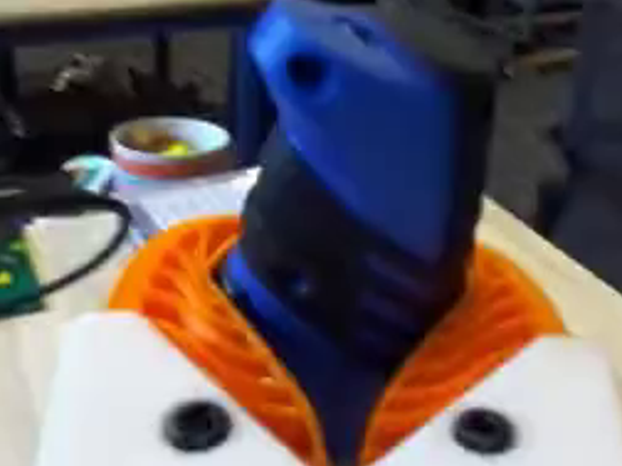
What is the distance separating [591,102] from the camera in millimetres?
1709

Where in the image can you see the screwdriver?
[356,213]

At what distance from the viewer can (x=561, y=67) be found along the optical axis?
4.104 meters

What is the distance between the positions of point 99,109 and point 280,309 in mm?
3005

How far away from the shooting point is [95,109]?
3.058m

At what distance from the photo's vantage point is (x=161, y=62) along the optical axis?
3.292 m

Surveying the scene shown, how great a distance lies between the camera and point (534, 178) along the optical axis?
122.84 inches

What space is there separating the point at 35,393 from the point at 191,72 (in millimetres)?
2867

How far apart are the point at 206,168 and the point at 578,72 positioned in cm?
101.3

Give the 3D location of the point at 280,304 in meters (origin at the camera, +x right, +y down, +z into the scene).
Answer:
(-0.006, 0.013, 0.172)

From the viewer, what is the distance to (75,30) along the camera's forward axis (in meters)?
2.071

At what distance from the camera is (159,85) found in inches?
127.16

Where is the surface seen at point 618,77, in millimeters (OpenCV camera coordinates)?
(578, -293, 1684)

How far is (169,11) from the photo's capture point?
2181 millimetres
